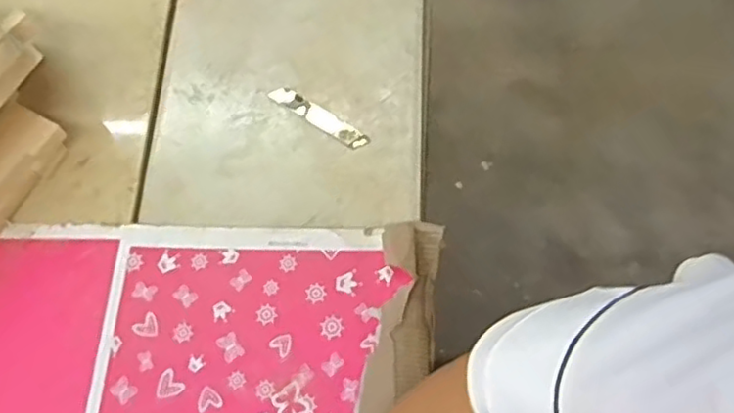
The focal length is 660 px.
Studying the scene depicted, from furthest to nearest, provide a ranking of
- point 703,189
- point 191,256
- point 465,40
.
1. point 465,40
2. point 703,189
3. point 191,256

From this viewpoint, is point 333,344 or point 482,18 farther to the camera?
point 482,18

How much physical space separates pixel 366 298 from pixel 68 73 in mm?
363

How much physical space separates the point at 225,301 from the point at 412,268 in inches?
6.14

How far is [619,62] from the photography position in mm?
1470

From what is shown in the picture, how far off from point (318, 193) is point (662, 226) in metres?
0.909

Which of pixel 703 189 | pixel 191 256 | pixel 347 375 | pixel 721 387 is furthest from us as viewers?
pixel 703 189

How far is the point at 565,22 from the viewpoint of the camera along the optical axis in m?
1.491

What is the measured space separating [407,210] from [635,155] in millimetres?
911

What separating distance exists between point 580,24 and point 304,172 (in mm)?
1117

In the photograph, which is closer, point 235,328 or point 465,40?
point 235,328

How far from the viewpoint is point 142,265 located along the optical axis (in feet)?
1.811

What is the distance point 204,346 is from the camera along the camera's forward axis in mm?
523

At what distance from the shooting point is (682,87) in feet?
4.711

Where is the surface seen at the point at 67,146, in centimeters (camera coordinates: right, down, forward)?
(-27.1, -5.4, 60.3)

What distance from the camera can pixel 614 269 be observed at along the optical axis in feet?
3.996

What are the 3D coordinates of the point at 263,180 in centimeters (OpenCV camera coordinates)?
(-9.0, -2.2, 57.8)

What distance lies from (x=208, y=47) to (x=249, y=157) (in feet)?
0.421

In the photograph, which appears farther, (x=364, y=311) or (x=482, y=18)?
(x=482, y=18)

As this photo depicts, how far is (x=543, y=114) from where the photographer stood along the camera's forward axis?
4.374ft

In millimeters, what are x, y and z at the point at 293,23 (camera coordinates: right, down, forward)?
(-71, -175, 640)

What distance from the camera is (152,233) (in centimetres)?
56.3

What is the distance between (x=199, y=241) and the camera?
0.558 metres
